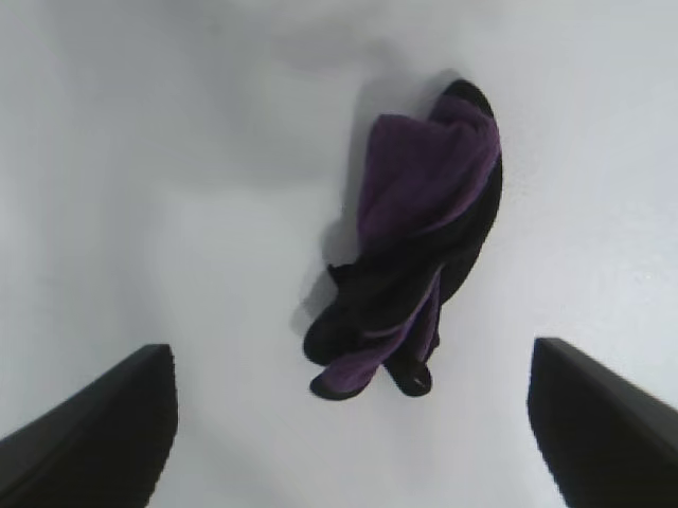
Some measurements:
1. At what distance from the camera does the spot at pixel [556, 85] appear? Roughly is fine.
Close to 0.20 metres.
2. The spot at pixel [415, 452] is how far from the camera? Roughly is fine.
The depth is 0.25 metres.
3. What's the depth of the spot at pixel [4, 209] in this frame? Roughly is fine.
About 0.25 metres.
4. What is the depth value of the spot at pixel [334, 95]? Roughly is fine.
Somewhere near 0.21 metres.
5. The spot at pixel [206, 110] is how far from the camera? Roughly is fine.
Depth: 0.22 metres.
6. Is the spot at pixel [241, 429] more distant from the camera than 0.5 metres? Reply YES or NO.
NO.
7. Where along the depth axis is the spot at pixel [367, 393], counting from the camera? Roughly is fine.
The camera is 0.25 metres from the spot at pixel [367, 393].
